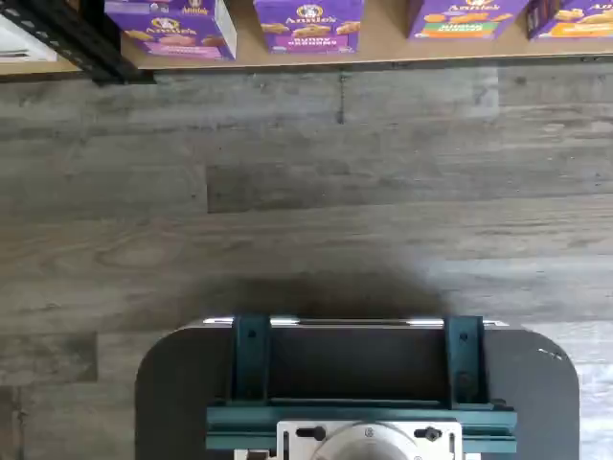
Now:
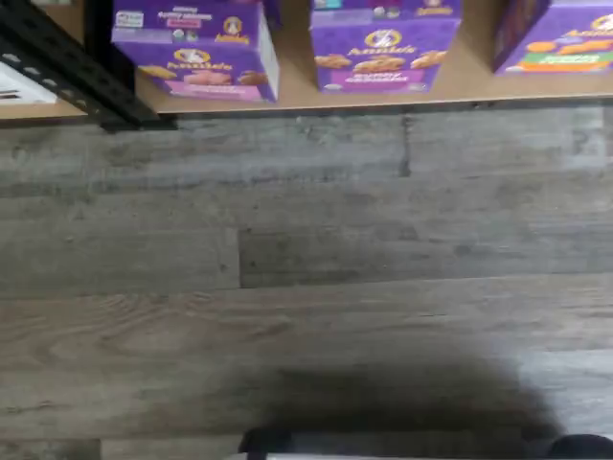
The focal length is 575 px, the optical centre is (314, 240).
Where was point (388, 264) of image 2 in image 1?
[326, 194]
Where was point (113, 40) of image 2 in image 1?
[105, 11]
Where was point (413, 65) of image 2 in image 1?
[338, 32]
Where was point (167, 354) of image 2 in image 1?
[149, 265]
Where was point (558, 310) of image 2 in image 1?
[458, 229]
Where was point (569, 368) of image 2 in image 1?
[465, 274]
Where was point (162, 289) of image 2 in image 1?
[145, 214]
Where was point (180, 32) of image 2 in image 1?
[155, 5]
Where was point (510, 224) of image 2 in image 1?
[423, 162]
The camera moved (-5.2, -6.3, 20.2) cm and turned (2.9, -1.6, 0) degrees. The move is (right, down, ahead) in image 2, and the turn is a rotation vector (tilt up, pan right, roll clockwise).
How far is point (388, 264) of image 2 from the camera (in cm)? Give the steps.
In image 1: (326, 194)
Lens distortion: small
Corrected for the turn = (326, 194) rotated by (-2.9, 1.6, 0) degrees = (342, 223)
Parallax in x = 342 - 388 = -46 px
Pixels from centre = 342 - 314 = 28 px
Depth = (focal length * move right - pixels from centre * move ahead) / parallax = (575 * (-5.2) - 28 * 20.2) / (-46) = (-2990 - 565.6) / (-46) = -3555.6 / (-46) = 77.3 cm
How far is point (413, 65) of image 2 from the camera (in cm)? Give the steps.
In image 1: (338, 32)
Lens distortion: small
Corrected for the turn = (338, 32) rotated by (-2.9, 1.6, 0) degrees = (354, 64)
Parallax in x = 354 - 413 = -59 px
Pixels from centre = 354 - 314 = 40 px
Depth = (focal length * move right - pixels from centre * move ahead) / parallax = (575 * (-5.2) - 40 * 20.2) / (-59) = (-2990 - 808) / (-59) = -3798 / (-59) = 64.4 cm
